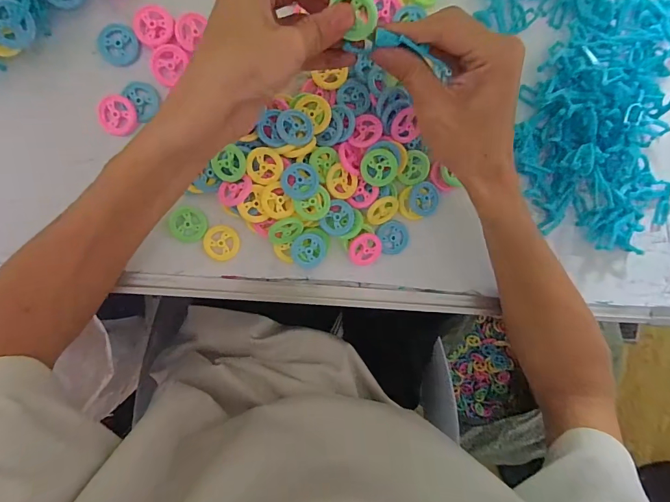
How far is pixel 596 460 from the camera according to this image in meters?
0.29

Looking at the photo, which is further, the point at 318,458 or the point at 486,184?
the point at 318,458

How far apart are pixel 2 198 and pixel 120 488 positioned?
0.25 m

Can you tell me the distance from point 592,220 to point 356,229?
228mm

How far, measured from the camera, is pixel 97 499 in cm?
22.1

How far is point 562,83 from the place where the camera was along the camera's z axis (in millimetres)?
342

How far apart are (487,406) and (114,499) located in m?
0.87

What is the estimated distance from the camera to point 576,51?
340 millimetres

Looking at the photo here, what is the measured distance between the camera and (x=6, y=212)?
0.29 metres

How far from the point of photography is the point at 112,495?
233 millimetres

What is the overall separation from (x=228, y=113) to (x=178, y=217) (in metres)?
0.13

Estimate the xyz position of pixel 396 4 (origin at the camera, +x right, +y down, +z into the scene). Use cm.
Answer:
(4.9, -20.3, 31.5)

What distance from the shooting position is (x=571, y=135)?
1.149 ft

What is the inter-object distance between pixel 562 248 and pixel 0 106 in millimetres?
499

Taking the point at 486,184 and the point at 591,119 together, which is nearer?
the point at 486,184

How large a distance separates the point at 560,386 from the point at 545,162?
195 millimetres

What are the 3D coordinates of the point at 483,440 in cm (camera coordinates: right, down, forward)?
(29.6, 38.1, 78.6)

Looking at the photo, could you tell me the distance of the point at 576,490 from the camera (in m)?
0.28

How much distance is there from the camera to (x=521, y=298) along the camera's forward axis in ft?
1.04

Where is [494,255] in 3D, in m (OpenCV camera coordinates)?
(0.126, 0.003, 0.313)

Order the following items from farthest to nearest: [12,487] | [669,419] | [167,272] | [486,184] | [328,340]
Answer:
[669,419]
[328,340]
[167,272]
[486,184]
[12,487]

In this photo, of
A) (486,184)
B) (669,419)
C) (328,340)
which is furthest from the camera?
(669,419)

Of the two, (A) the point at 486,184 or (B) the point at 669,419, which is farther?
(B) the point at 669,419
